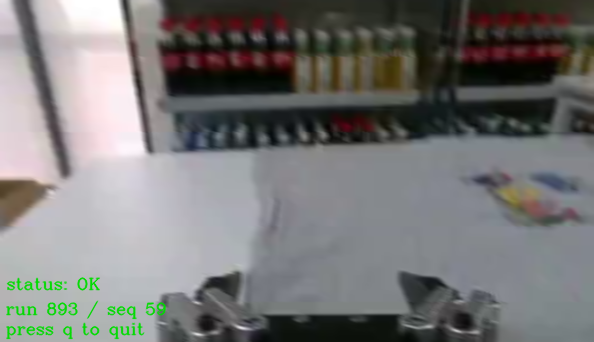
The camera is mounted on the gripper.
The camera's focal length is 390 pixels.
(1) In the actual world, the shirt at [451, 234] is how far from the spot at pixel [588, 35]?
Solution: The distance separating the shirt at [451, 234] and the spot at pixel [588, 35] is roughly 4.7 feet.
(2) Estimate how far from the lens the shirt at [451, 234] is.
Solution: Measured from the camera, the shirt at [451, 234] is 1.2 feet away.
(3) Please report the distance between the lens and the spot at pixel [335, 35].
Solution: Measured from the camera, the spot at pixel [335, 35] is 4.4 feet away.
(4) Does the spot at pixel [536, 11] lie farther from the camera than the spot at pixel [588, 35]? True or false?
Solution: True.
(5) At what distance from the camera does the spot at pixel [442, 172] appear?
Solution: The depth at the spot at pixel [442, 172] is 1.7 feet.
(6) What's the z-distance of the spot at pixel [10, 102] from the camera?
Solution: The spot at pixel [10, 102] lies at roughly 6.1 feet from the camera.
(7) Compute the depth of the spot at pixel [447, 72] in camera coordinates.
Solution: The spot at pixel [447, 72] lies at roughly 4.0 feet from the camera.
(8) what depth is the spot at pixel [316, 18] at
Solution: The spot at pixel [316, 18] has a depth from the camera of 5.2 feet.
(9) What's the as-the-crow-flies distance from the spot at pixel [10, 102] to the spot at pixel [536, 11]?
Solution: The real-world distance between the spot at pixel [10, 102] and the spot at pixel [536, 11] is approximately 7.9 feet.
